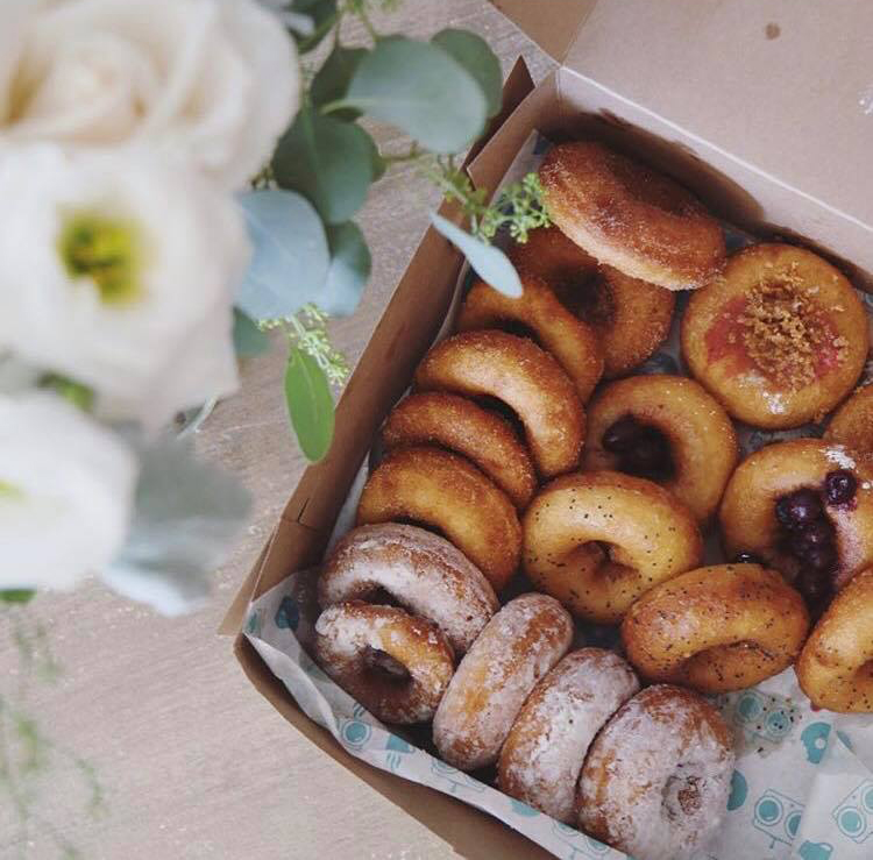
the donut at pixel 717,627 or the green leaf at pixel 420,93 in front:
green leaf
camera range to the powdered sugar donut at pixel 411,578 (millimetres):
750
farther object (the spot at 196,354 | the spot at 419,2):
spot at 419,2
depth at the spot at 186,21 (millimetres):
463
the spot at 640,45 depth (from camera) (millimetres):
720
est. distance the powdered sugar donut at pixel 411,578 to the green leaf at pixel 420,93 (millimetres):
280
